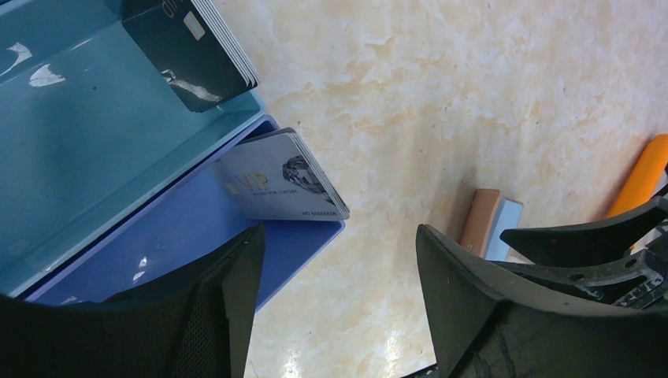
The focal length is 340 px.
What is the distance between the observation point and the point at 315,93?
24.0 centimetres

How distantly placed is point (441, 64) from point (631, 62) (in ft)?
1.180

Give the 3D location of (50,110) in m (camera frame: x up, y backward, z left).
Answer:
(0.039, -0.167, 0.144)

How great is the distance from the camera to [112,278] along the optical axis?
0.637ft

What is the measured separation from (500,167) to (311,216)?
259 millimetres

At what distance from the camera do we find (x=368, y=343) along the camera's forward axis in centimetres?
30.9

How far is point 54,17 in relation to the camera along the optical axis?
5.11 inches

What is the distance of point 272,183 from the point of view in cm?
17.9

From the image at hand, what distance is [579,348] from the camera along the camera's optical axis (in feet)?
0.168

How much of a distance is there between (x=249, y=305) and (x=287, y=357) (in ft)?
0.558

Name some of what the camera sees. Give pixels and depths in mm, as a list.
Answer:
- blue box (119, 157): 185 mm
- credit cards (276, 181): 176 mm

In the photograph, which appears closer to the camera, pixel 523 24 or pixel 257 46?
pixel 257 46

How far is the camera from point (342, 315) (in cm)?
28.8

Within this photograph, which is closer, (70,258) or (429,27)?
(70,258)

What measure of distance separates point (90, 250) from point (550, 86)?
43.8 centimetres

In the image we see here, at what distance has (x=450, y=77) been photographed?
30.2 centimetres

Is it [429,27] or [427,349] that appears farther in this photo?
[427,349]

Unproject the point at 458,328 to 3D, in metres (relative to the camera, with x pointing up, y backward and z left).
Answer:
(-0.039, -0.095, -0.034)
